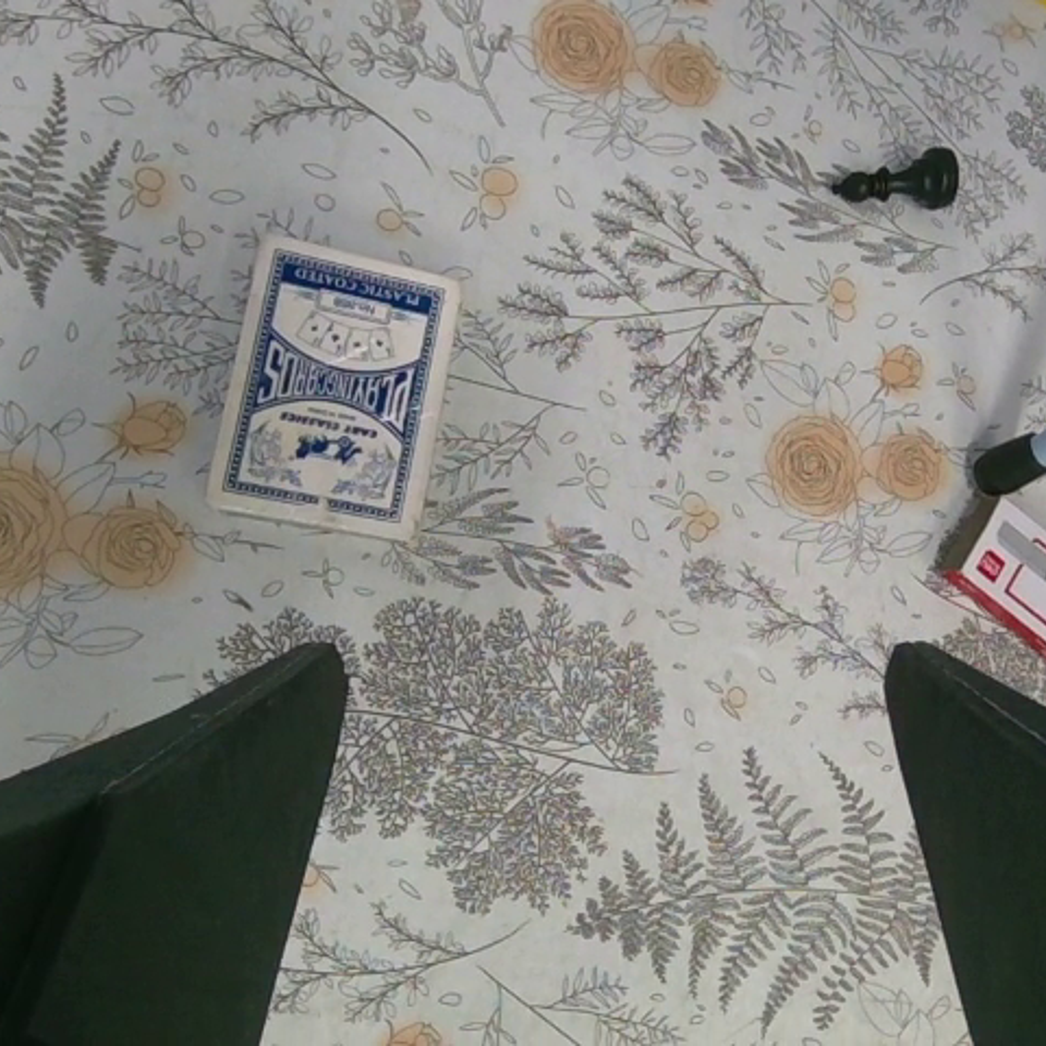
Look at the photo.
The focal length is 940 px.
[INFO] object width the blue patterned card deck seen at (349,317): 6.5 centimeters
